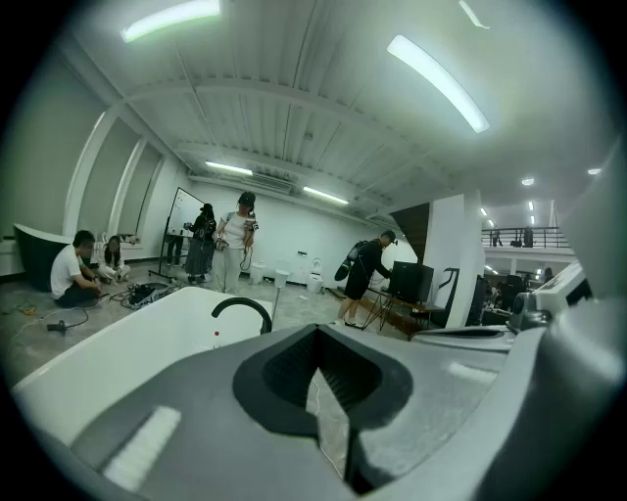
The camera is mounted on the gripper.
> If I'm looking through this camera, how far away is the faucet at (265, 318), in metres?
0.445 m
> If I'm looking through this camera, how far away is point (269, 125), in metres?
1.807 m
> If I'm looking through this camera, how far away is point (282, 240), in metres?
4.226 m
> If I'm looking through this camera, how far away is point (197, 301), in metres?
0.951 m
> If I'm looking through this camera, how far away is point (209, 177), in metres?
3.267 m
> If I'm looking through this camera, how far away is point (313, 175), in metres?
2.913 m
